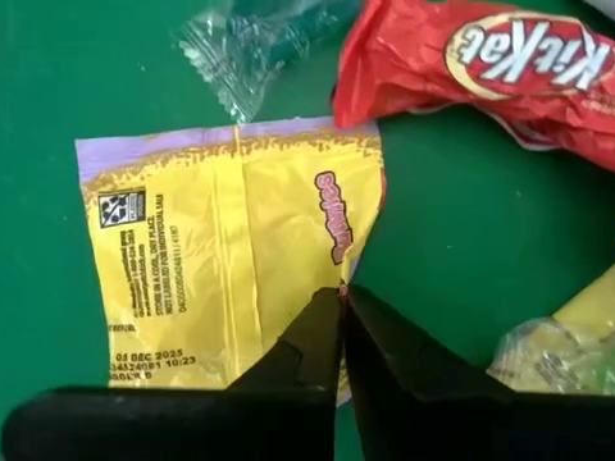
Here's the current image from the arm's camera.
how far away is the yellow packet at (219, 243) from the camera in this shot
3.9 inches

how far away is the red KitKat at (513, 71) from the camera in this shot
3.4 inches

how far away is point (205, 227) from the camera in this shot
3.9 inches

how far away is point (53, 56) from the camera in this shot
4.0 inches

how far away is point (408, 214) from the camera in this shot
3.8 inches

how far away is point (276, 252) from the camera in this shot
3.9 inches

If I drew a straight line from the yellow packet at (219, 243) to point (205, 227), how long would it be?
0.2 inches

